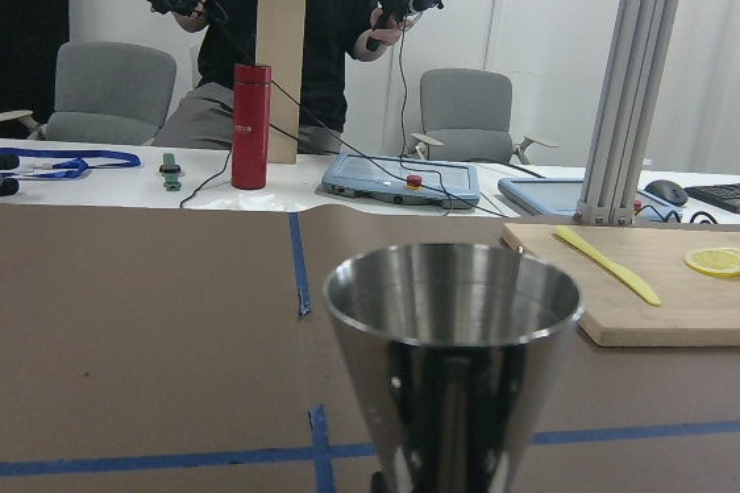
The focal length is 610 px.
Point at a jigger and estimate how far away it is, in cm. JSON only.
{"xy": [452, 331], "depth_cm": 14.6}
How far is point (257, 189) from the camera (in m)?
1.120
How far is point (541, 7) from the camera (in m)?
2.684
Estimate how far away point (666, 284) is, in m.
0.585
